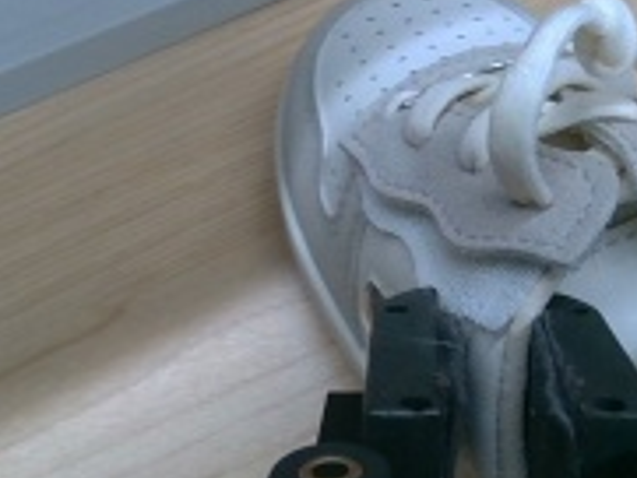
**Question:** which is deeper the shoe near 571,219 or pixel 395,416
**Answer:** The shoe near 571,219 is more distant.

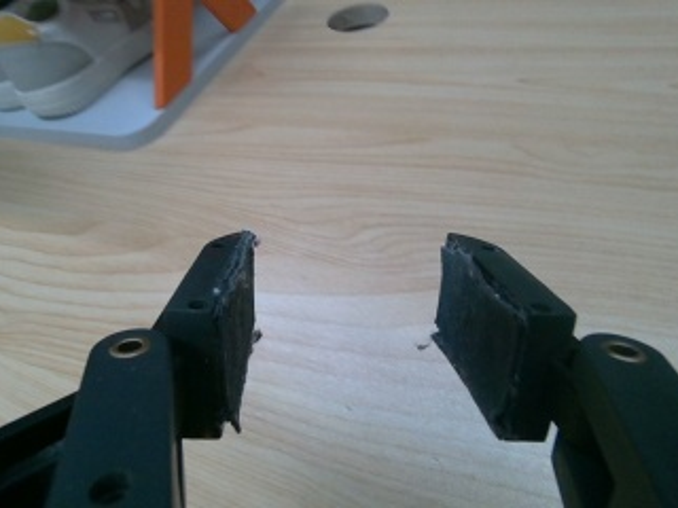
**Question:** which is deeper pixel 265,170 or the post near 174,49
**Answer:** The post near 174,49 is more distant.

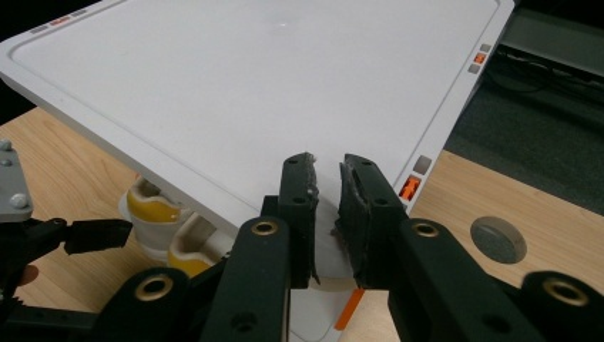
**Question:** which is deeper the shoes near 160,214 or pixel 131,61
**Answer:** The shoes near 160,214 is more distant.

